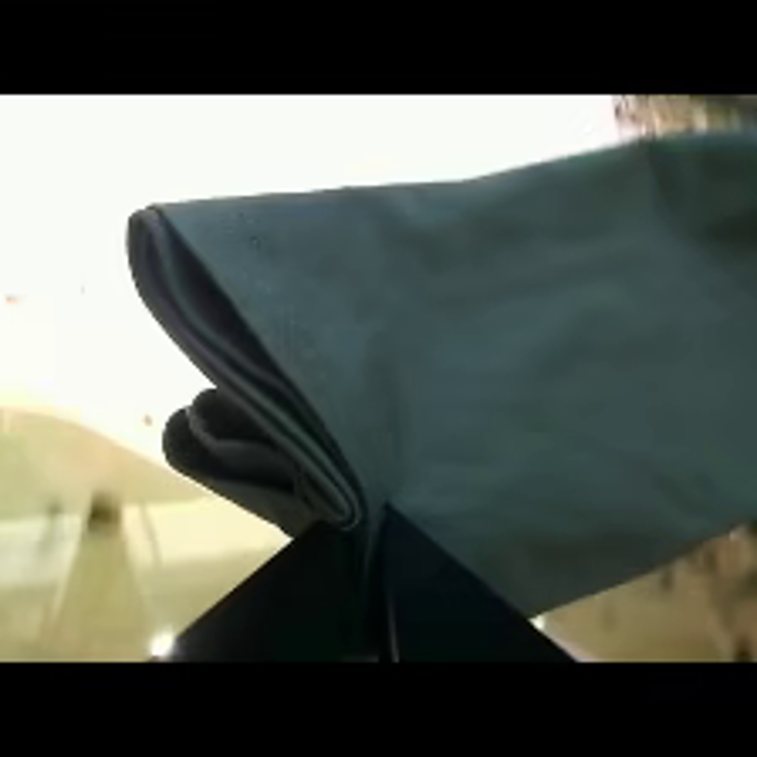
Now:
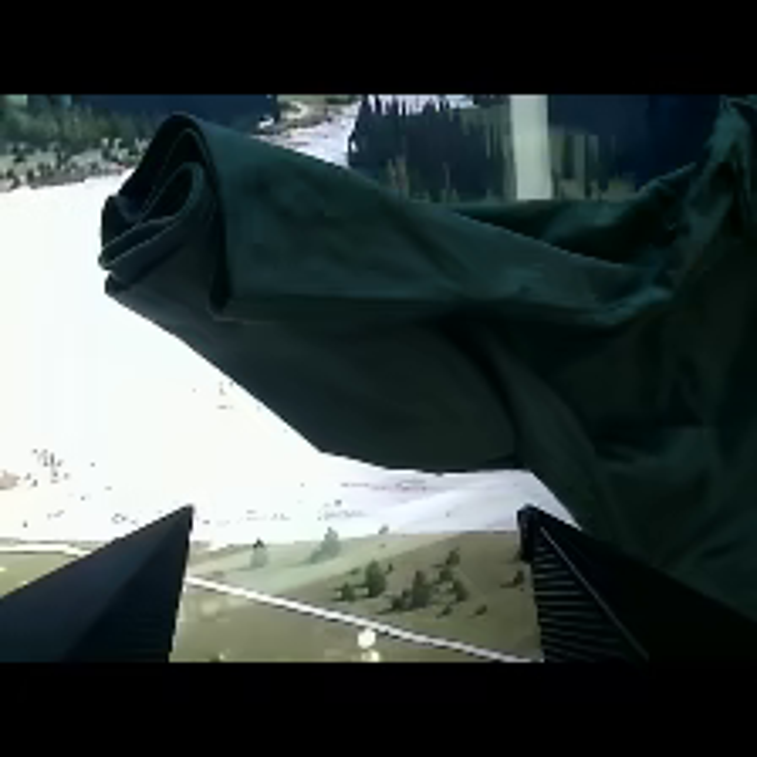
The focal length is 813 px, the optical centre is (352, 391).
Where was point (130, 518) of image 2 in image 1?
[145, 351]
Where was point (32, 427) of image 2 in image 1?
[34, 217]
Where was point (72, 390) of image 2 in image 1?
[88, 179]
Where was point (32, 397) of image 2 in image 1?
[38, 179]
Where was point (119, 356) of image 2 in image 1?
[151, 145]
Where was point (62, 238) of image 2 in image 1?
out of view
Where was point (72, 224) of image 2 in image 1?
out of view
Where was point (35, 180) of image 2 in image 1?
out of view
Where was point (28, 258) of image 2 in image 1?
out of view
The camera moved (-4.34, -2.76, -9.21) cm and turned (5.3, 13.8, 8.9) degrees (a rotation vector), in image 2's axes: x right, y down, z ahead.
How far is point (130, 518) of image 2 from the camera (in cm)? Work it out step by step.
Match in image 1: (145, 351)
Lens distortion: small
With the camera's turn undone = (145, 351) rotated by (-5.3, -13.8, -8.9) degrees = (-80, 478)
Shift in x = -80 - 130 = -210 px
Pixels from centre = -80 - 352 = -432 px
Depth = (focal length × move right - pixels from centre × move ahead) / shift = (813 × (-4.34) - (-432) × (-9.21)) / (-210) = (-3528.42 - 3978.72) / (-210) = -7507.14 / (-210) = 35.7 cm
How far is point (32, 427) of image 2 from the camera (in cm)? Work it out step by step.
Match in image 1: (34, 217)
Lens distortion: small
With the camera's turn undone = (34, 217) rotated by (-5.3, -13.8, -8.9) degrees = (-235, 349)
Shift in x = -235 - 32 = -267 px
Pixels from centre = -235 - 352 = -587 px
Depth = (focal length × move right - pixels from centre × move ahead) / shift = (813 × (-4.34) - (-587) × (-9.21)) / (-267) = (-3528.42 - 5406.27) / (-267) = -8934.69 / (-267) = 33.5 cm
